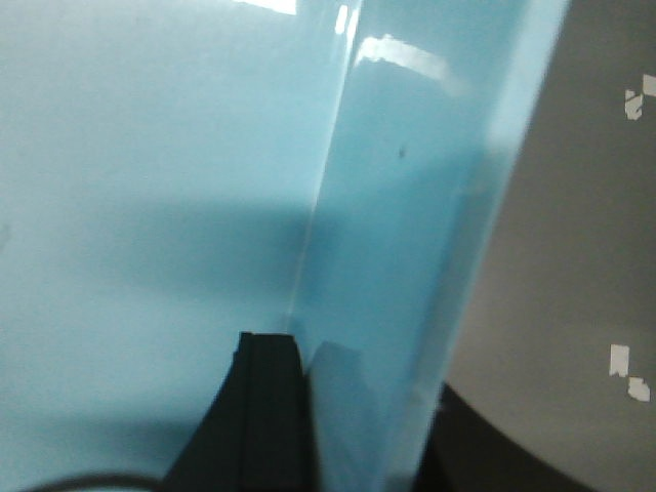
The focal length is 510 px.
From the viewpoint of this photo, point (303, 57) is 13.8 centimetres away.
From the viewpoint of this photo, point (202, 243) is 14.8 centimetres away.
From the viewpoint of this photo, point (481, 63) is 6.3 centimetres away.
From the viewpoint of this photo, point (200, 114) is 14.1 centimetres away.
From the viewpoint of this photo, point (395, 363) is 7.1 centimetres away.
